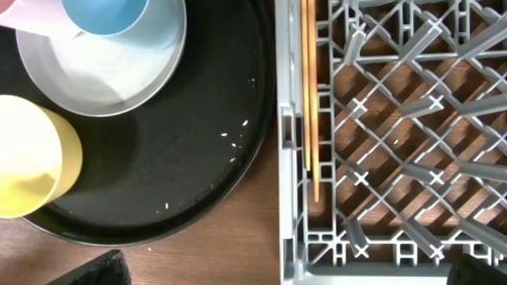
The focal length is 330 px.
Q: With 110 millimeters more along my pointing direction, would I still be short of the pink cup @ <20, 5>?
A. Yes
B. No
A: A
Q: With 500 millimeters more along my pointing direction, would I still be short of the blue cup @ <117, 3>?
A. Yes
B. No
A: B
Q: With 100 millimeters more along my pointing direction, would I still be short of the yellow bowl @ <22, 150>?
A. No
B. Yes
A: B
Q: Gripper needs to go left or right to reach the pink cup @ <20, 5>?
A. left
B. right
A: A
Q: In which lateral direction, left or right, does the yellow bowl sit relative to the gripper?
A. left
B. right
A: A
Q: What's the planar correction from the current tool axis to the blue cup @ <117, 3>?
A. right: 147 millimeters, down: 69 millimeters
B. left: 147 millimeters, down: 69 millimeters
C. right: 147 millimeters, up: 69 millimeters
D. left: 147 millimeters, up: 69 millimeters
A: D
Q: Homework: in the wrist camera image, how far above or below the gripper axis is the pink cup @ <20, 5>?
A. up: 68 millimeters
B. down: 68 millimeters
A: A
